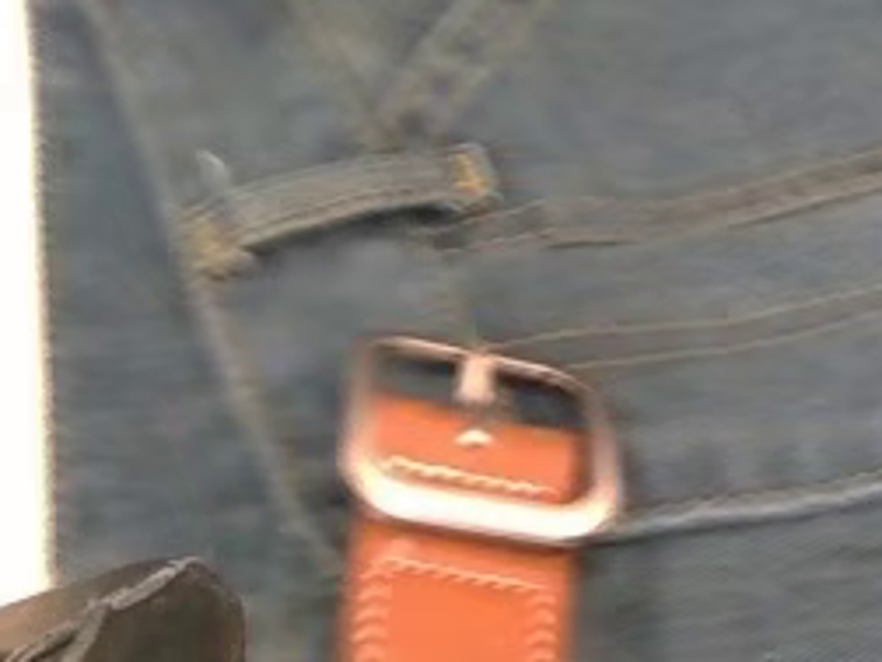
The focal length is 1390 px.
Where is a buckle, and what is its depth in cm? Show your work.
Location: (393, 495)
Edge pixels: (349, 420), (618, 469)
Span in the image = √((618 - 349)² + (469 - 420)²) = 273 px
Real span ≈ 4.0 cm
Distance = focal length × real span / span in the image = 1390 × 4.0 / 273 = 20.4 cm
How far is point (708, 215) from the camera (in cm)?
25.0
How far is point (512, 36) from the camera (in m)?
0.273
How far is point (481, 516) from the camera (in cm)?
19.4
